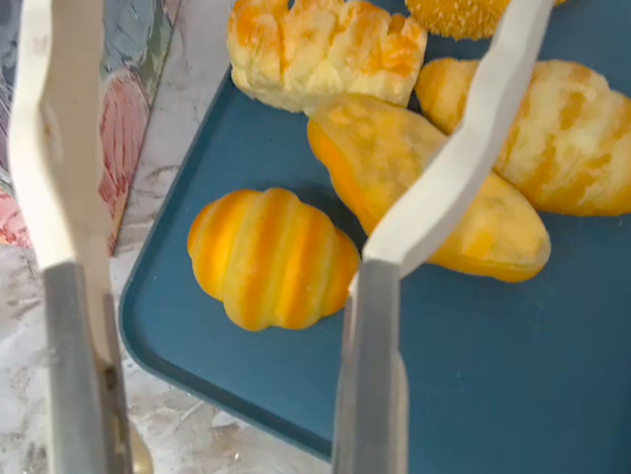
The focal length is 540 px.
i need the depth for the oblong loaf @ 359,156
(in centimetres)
About 27.6 cm.
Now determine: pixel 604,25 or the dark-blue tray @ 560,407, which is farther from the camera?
The farther one is pixel 604,25.
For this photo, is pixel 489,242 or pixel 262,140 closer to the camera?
Pixel 489,242 is closer to the camera.
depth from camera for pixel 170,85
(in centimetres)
Estimated at 35.5 cm.
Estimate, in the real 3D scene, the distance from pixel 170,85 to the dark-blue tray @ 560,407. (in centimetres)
28.6 cm
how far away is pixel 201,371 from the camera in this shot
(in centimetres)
Maybe 28.3 cm.
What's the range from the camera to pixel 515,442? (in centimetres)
Somewhere near 27.3 cm.
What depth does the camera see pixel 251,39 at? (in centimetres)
Depth: 30.7 cm.
